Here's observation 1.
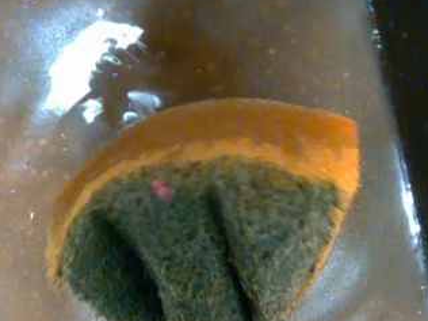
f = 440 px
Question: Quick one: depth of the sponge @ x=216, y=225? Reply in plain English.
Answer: The camera is 2.9 inches from the sponge @ x=216, y=225.

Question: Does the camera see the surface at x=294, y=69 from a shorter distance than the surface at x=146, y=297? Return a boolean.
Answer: False

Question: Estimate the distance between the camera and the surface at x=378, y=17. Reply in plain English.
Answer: I'd say 5.1 inches.

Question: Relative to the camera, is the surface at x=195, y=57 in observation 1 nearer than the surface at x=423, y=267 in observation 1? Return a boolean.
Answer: True

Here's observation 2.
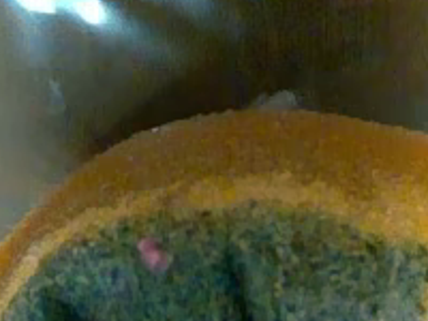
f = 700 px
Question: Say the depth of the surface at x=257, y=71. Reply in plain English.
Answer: Maybe 3.8 inches.

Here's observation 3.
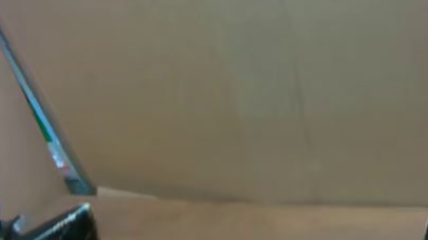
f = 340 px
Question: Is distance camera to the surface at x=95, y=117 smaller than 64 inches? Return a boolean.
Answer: True

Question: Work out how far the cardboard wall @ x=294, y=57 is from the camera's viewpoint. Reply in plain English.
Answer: It's about 25.3 inches away.

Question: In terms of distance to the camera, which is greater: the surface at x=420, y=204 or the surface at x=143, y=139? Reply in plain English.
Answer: The surface at x=143, y=139 is deeper.

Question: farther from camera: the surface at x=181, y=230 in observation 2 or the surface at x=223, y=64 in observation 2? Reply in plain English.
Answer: It's the surface at x=223, y=64 in observation 2.

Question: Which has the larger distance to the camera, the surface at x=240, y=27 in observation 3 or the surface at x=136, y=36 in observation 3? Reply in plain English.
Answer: It's the surface at x=136, y=36 in observation 3.

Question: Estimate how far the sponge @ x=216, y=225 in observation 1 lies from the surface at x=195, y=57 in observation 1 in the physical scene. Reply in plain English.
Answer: About 2.9 inches, straight-line.

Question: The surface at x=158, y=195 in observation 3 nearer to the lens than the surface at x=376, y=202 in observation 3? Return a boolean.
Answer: False

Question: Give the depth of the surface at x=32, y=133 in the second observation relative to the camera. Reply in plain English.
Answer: It's 4.0 inches away.

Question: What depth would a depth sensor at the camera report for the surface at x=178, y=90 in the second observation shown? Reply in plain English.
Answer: I'd say 3.9 inches.

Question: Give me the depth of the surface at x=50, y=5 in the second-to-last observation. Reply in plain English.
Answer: I'd say 3.7 inches.

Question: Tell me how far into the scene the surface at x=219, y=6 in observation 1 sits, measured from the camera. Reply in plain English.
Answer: About 5.0 inches.

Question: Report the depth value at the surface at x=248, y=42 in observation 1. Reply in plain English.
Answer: It's 5.2 inches away.

